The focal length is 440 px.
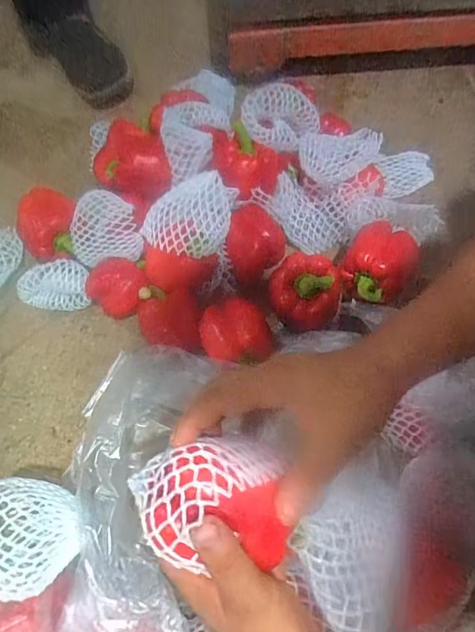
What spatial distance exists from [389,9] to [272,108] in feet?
0.916

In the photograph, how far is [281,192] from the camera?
1.975 ft

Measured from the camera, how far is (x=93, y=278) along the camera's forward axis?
22.67 inches

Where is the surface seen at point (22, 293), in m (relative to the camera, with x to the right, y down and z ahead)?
(-0.294, -0.030, 0.602)

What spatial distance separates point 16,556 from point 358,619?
0.286m

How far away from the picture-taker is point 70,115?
2.479 feet

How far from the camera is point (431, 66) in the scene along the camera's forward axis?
2.580ft

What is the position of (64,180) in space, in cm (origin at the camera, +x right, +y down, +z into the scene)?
(-28.2, -22.1, 71.4)

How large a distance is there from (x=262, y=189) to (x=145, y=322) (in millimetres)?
232

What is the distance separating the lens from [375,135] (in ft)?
1.950

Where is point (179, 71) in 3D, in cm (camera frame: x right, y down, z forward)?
(-10.0, -42.6, 76.4)

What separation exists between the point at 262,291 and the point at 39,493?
37.3 cm

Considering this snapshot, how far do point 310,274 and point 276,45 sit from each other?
40.2 cm

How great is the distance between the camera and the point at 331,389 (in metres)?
0.291

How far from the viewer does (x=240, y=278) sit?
24.34 inches

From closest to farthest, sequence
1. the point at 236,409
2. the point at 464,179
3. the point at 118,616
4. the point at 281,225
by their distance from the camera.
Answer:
the point at 236,409 < the point at 118,616 < the point at 281,225 < the point at 464,179

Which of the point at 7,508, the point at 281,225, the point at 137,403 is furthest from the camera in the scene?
the point at 281,225

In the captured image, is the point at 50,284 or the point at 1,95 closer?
the point at 50,284

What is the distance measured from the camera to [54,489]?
1.421 feet

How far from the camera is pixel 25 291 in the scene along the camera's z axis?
599mm

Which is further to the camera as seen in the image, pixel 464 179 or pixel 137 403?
pixel 464 179

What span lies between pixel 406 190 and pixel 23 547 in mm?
680

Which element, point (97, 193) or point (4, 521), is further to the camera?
point (97, 193)
